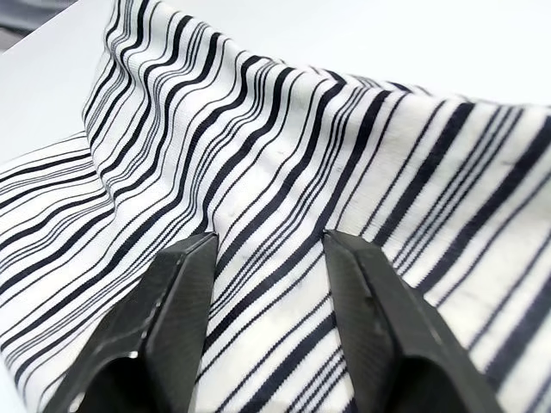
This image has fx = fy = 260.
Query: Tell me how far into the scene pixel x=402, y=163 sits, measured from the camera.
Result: That's 0.089m.
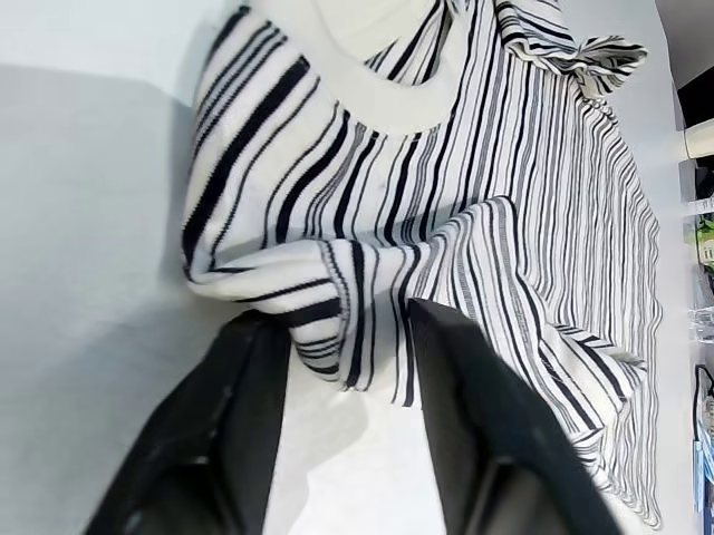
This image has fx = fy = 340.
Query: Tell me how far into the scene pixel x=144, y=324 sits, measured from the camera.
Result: That's 0.081m.
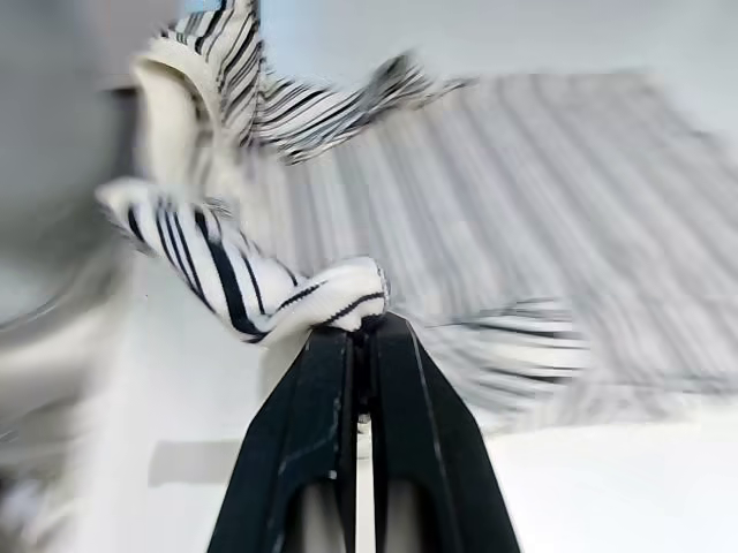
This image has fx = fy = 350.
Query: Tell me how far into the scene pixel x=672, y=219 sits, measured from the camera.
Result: That's 0.279m.
